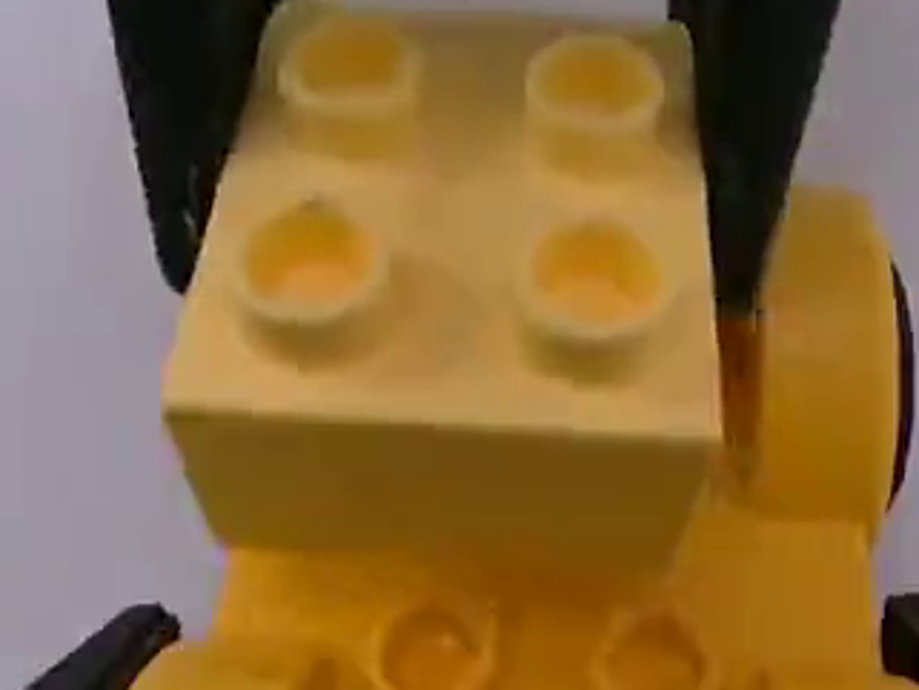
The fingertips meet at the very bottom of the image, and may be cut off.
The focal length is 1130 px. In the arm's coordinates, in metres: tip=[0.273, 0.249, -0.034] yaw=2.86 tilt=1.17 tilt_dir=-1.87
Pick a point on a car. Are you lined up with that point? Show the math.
Car: at (545, 631)
Going straight down, the gripper lands at: (538, 665)
Offset right in the image ≈ 0.001 m
Offset up in the image ≈ -0.002 m
Image right, in the arm's axes = (cos(yaw), sin(yaw)) = (cos(2.86), sin(2.86)) = (-0.961, 0.278)
Image up, in the arm's axes = (-sin(yaw), cos(yaw)) = (-0.278, -0.961)
Move = offset right × image right + offset up × image up = 0.001 × (-0.961, 0.278) + (-0.002) × (-0.278, -0.961) = (0.000, 0.002) m
New position = tip + move = (0.273, 0.249) + (0.000, 0.002) = (0.273, 0.251) m
Length of the move = √(0.000² + 0.002²) = 0.002 m
Lined up (within 0.02 m)? 0.002 < 0.02, so yes
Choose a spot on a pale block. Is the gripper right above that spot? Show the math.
Pale block: at (459, 198)
Going straight down, the gripper lands at: (538, 665)
Offset right in the image ≈ -0.006 m
Offset up in the image ≈ 0.016 m
Image right, in the arm's axes = (cos(yaw), sin(yaw)) = (cos(2.86), sin(2.86)) = (-0.961, 0.278)
Image up, in the arm's axes = (-sin(yaw), cos(yaw)) = (-0.278, -0.961)
Move = offset right × image right + offset up × image up = -0.006 × (-0.961, 0.278) + 0.016 × (-0.278, -0.961) = (0.001, -0.017) m
New position = tip + move = (0.273, 0.249) + (0.001, -0.017) = (0.274, 0.232) m
Length of the move = √(0.001² + (-0.017)²) = 0.017 m
Lined up (within 0.02 m)? 0.017 < 0.02, so yes
